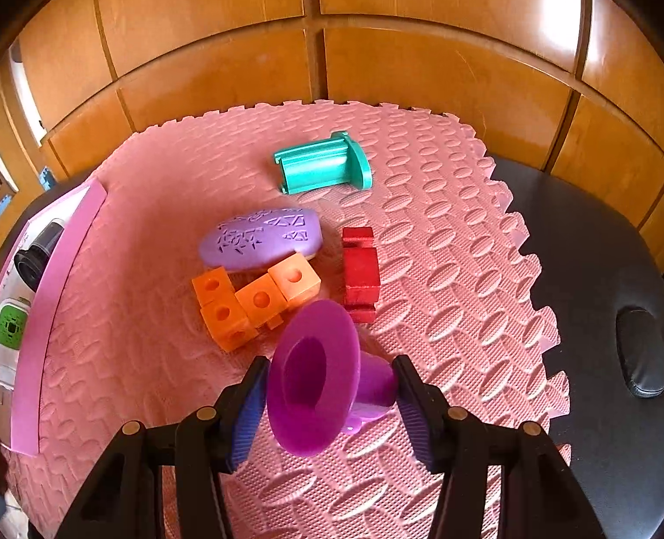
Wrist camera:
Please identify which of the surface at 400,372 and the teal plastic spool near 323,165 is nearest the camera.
Looks like the surface at 400,372.
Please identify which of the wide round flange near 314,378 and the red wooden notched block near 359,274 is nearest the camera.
Looks like the wide round flange.
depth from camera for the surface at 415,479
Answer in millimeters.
87 mm from the camera.
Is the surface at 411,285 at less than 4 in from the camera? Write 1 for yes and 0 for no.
0
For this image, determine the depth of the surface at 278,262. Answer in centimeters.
Close to 13.1 cm.
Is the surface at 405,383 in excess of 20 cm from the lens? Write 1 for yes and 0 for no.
0
